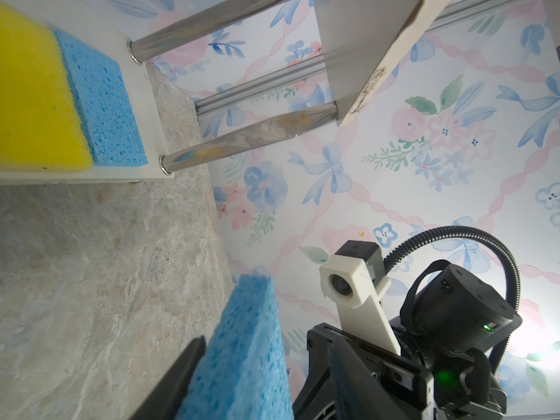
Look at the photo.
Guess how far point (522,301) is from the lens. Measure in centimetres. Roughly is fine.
~63 centimetres
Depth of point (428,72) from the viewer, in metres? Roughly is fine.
~0.67 metres
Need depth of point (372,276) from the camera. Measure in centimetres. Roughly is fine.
~19 centimetres
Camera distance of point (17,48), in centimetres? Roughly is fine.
~17 centimetres
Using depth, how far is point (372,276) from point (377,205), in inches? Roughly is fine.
~21 inches
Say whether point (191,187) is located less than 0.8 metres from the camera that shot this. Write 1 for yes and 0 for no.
1
